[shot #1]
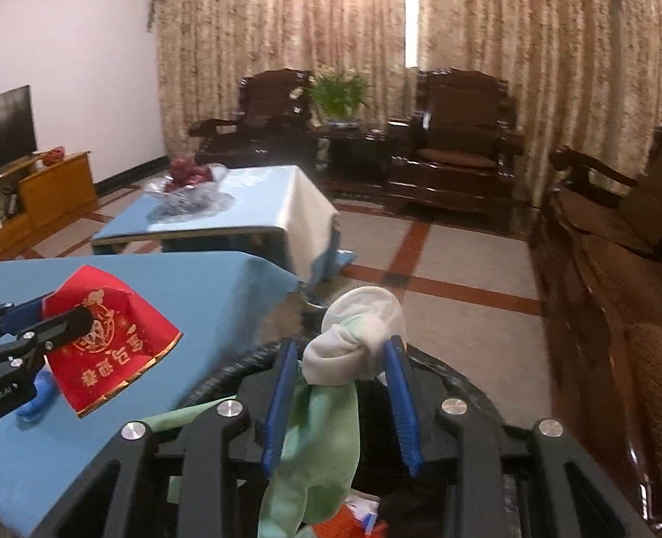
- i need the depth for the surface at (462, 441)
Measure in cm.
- 6.3 centimetres
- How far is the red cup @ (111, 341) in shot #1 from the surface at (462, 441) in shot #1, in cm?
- 19.0 centimetres
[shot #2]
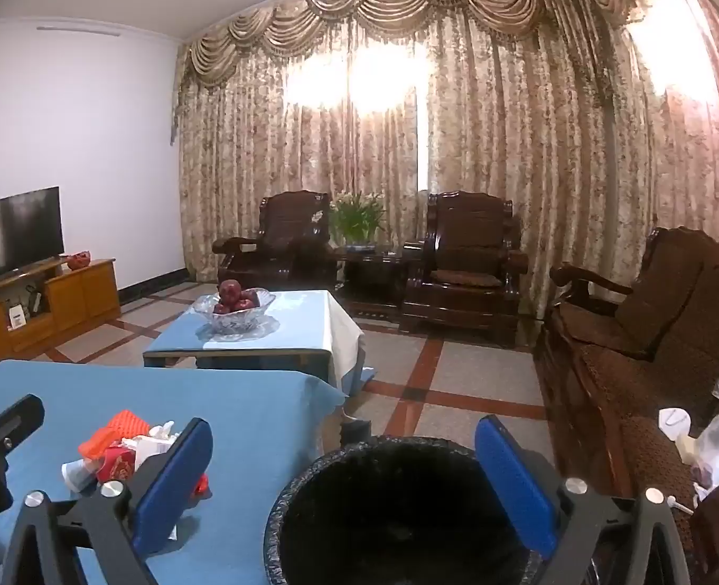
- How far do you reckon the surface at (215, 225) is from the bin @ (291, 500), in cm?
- 378.4 centimetres
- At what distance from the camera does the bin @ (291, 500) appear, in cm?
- 33.6 centimetres
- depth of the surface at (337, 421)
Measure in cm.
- 86.2 centimetres
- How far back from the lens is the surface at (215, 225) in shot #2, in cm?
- 357.5 centimetres
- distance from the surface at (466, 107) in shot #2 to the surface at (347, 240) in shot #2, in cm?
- 158.5 centimetres
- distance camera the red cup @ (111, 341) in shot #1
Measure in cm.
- 16.2 centimetres
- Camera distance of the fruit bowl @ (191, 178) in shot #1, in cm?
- 81.7 centimetres
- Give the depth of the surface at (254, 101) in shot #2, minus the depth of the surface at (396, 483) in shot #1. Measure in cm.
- 262.5 centimetres
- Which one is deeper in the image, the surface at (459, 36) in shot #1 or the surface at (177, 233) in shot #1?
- The surface at (459, 36) in shot #1
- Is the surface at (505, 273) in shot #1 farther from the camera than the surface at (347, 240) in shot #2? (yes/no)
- No
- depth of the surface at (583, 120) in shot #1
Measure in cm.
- 177.5 centimetres
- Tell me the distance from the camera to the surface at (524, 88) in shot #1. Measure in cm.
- 187.6 centimetres
